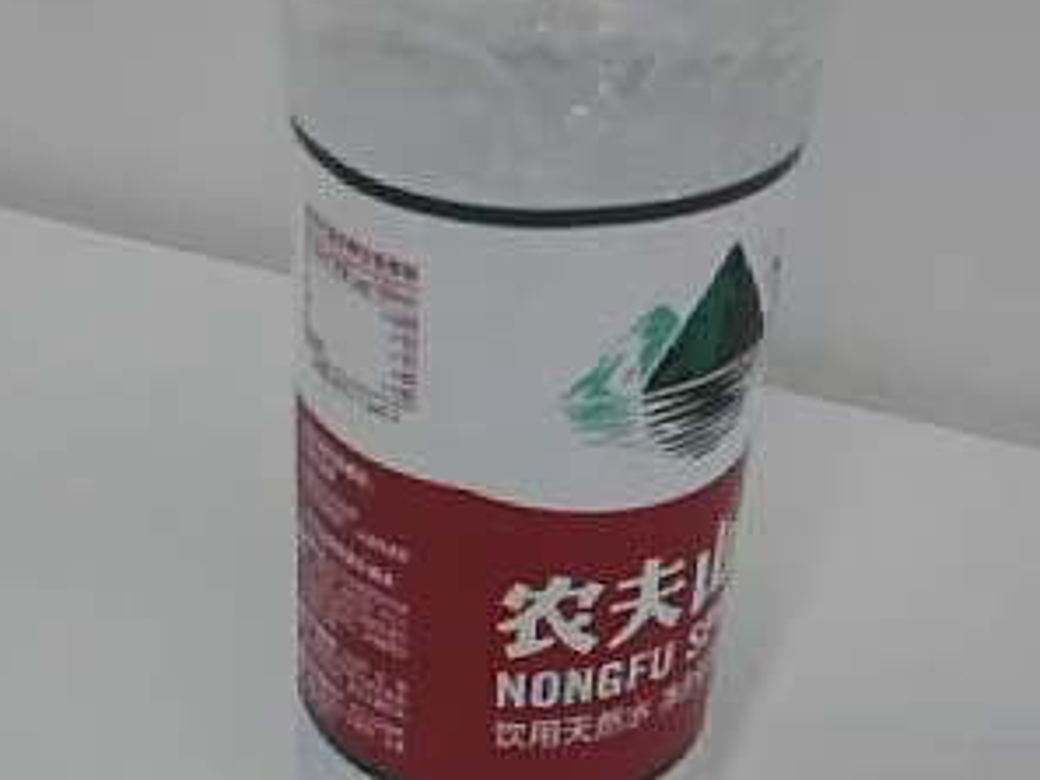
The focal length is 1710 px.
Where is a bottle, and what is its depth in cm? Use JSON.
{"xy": [551, 8], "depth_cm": 18.6}
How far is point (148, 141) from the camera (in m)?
0.46
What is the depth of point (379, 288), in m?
0.20
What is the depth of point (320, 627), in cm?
24.2
